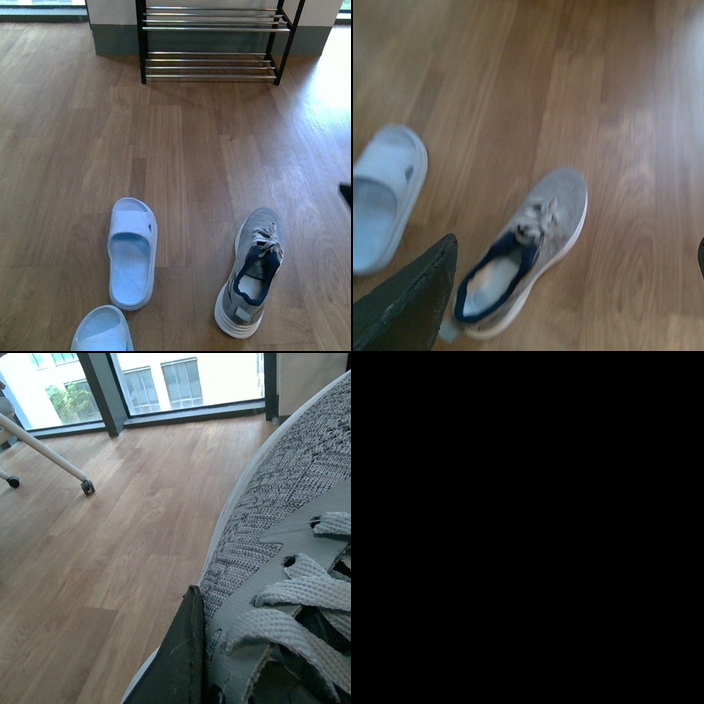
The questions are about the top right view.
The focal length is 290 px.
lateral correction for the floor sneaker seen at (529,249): left
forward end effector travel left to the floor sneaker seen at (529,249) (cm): 18.5
